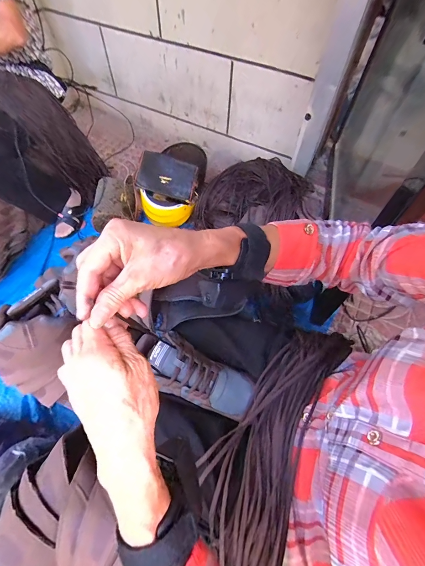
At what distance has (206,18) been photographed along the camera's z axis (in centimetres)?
101.1

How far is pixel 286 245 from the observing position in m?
0.288

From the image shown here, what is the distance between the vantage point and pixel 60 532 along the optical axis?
1.325ft

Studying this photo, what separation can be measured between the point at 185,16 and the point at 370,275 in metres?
1.264

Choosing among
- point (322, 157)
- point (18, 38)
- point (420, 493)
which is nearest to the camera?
point (420, 493)

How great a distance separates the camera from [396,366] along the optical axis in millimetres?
237

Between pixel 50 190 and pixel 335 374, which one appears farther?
pixel 50 190

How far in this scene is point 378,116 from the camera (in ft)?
4.106

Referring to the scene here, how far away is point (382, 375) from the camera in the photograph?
9.66 inches

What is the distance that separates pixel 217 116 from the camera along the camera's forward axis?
1.237 meters

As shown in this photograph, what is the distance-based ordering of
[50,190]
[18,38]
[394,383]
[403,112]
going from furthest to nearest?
[403,112] → [50,190] → [18,38] → [394,383]

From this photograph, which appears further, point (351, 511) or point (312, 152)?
point (312, 152)

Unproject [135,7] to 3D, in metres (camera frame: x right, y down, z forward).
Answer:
(-0.345, -1.243, 1.192)

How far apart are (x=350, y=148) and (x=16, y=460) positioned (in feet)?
5.824

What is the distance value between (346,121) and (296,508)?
1.536 meters

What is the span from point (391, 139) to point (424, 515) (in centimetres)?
167.4

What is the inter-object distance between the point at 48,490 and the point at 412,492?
19.60 inches

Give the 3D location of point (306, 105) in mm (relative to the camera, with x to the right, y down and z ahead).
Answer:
(368, -701, 1050)

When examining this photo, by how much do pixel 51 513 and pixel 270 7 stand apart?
1.426 meters

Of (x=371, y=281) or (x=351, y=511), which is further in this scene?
(x=371, y=281)

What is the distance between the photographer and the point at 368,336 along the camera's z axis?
0.936 metres

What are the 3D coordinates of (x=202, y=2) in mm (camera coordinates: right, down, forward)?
(-36, -1026, 962)

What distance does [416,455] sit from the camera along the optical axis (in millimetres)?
206
